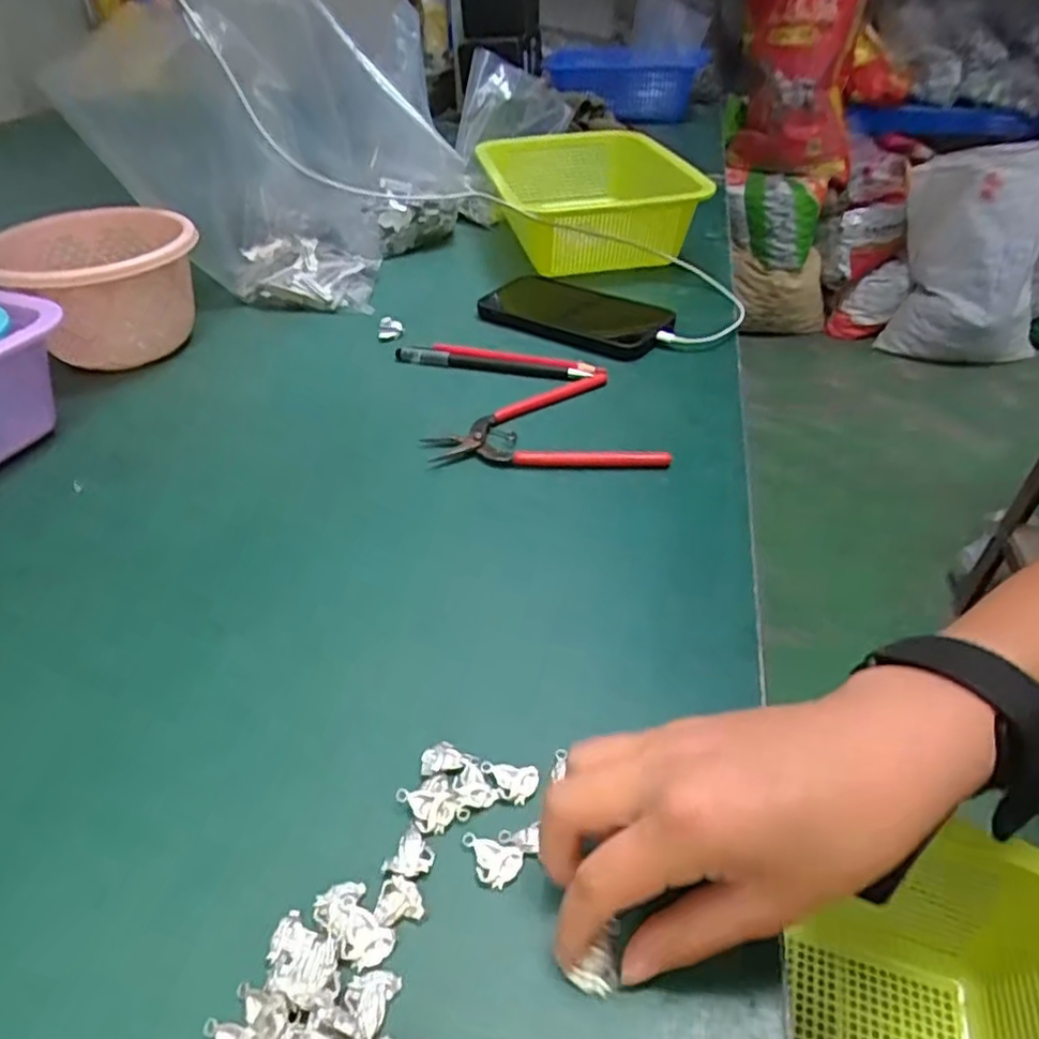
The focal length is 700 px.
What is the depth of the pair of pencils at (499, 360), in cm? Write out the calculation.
Edges: (395, 351), (600, 372)
Real size across the view ≈ 15.7 cm
Size in pixels = √((600 − 395)² + (372 − 351)²) = 206 px
Depth = focal length × real size / size in pixels = 700 × 15.7 / 206 = 53.3 cm
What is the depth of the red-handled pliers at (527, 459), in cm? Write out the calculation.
Edges: (434, 457), (672, 456)
Real size across the view ≈ 16.2 cm
Size in pixels = √((672 − 434)² + (457 − 456)²) = 238 px
Depth = focal length × real size / size in pixels = 700 × 16.2 / 238 = 47.6 cm
